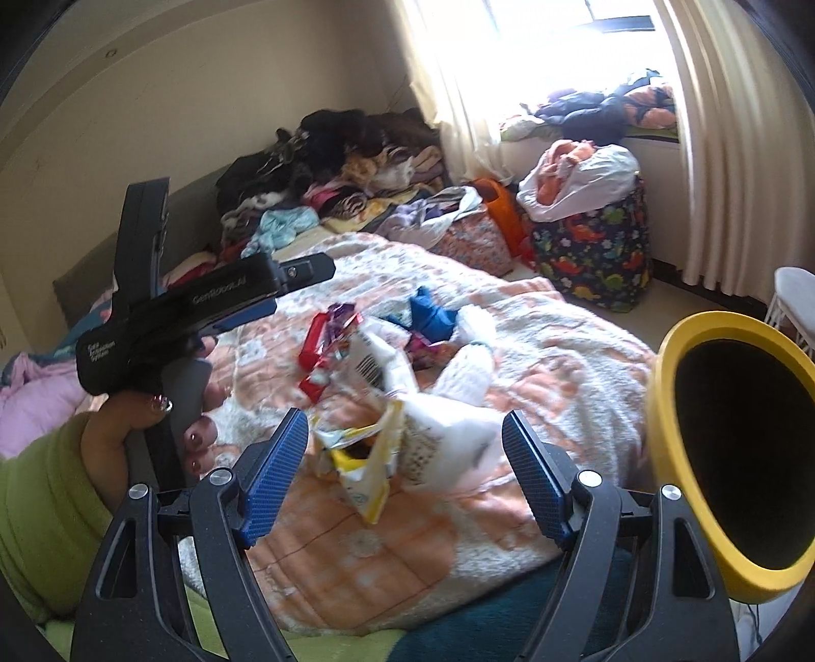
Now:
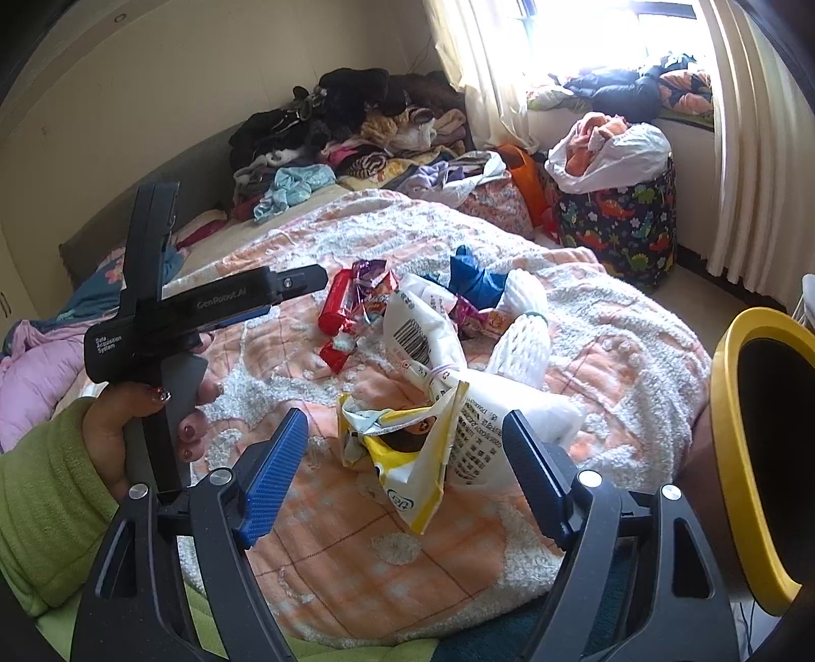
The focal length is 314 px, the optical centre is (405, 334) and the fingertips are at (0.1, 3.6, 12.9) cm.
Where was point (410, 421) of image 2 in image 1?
[364, 435]
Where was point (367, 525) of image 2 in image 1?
[337, 524]
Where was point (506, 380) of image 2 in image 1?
[446, 400]
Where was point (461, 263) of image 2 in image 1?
[417, 304]
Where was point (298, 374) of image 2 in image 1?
[282, 404]
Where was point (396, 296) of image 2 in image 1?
[356, 336]
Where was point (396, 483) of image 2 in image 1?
[352, 482]
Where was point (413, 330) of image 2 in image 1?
[371, 363]
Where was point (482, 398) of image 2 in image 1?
[421, 414]
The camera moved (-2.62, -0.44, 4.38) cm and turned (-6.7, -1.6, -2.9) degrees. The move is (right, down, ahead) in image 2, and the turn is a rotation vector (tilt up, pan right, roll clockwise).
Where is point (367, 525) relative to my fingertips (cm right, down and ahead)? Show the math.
Match in image 1: (337, 524)
Lens distortion: too large to triangulate
Depth ≈ 16.2 cm
Right of the camera ≈ -2.3 cm
Down from the camera ≈ 11.5 cm
From the fingertips = (right, down, depth) - fingertips = (-2.3, 11.5, 16.2) - (0.1, 3.6, 12.9) = (-2.4, 7.9, 3.3) cm
Between the fingers? no
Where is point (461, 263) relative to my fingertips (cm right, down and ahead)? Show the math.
Match in image 1: (417, 304)
Lens distortion: small
Without the rotation = (417, 304) rotated by (6.7, 1.6, 2.9) degrees = (429, 267)
Parallax in x = 429 - 461 = -32 px
Pixels from centre = 429 - 405 = 24 px
Depth = (focal length × move right - pixels from centre × move ahead) / parallax = (314 × (-2.62) - 24 × 4.38) / (-32) = (-822.68 - 105.12) / (-32) = -927.8 / (-32) = 29.0 cm
Right of the camera ≈ 5.4 cm
Down from the camera ≈ -6.7 cm
From the fingertips = (right, down, depth) - fingertips = (5.4, -6.7, 29.0) - (0.1, 3.6, 12.9) = (5.3, -10.3, 16.1) cm
Between the fingers? no
